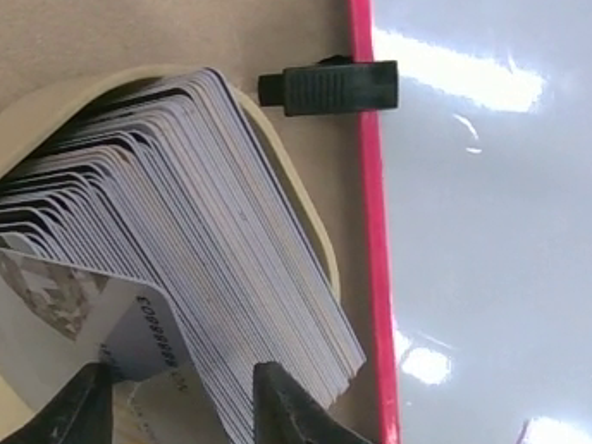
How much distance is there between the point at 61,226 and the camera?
129 millimetres

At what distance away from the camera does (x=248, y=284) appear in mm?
156

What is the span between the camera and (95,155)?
0.138m

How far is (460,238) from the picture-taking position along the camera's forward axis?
235 millimetres

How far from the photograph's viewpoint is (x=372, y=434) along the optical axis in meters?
0.252

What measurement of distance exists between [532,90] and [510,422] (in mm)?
102

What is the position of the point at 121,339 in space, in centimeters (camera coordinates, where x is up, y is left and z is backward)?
(-2.2, 3.2, -13.3)

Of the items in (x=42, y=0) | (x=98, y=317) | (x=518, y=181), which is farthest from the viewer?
(x=518, y=181)

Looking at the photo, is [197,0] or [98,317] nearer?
[98,317]

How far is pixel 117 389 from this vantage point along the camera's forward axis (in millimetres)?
146

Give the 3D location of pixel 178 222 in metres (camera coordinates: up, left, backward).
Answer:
(0.000, 0.023, -0.143)

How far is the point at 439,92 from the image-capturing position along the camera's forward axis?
22.8cm

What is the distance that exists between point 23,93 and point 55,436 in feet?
0.350

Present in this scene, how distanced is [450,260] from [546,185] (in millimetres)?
35

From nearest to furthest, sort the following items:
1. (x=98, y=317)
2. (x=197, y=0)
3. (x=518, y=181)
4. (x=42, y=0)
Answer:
(x=98, y=317) < (x=42, y=0) < (x=197, y=0) < (x=518, y=181)

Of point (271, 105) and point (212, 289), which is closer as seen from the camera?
point (212, 289)

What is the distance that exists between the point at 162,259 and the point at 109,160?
0.069 feet

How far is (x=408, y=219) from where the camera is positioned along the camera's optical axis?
0.233 m

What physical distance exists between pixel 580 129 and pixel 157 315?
0.155m

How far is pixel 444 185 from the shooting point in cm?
23.2

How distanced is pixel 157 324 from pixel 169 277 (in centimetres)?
1.8

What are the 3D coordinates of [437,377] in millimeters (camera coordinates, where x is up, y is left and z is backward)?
(-49, -44, -240)

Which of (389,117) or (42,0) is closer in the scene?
(42,0)
